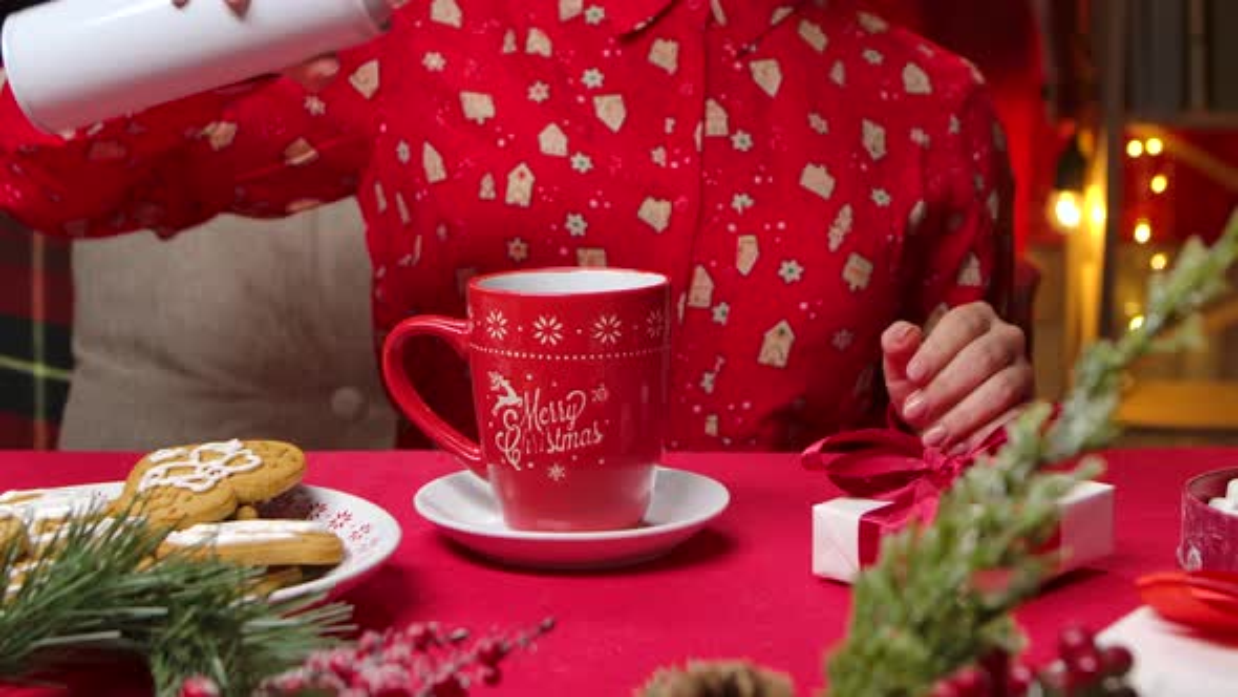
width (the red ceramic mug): 4.9 inches
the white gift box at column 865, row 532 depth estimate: 39.1 inches
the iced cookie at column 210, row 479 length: 3.3 inches
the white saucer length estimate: 5.5 inches
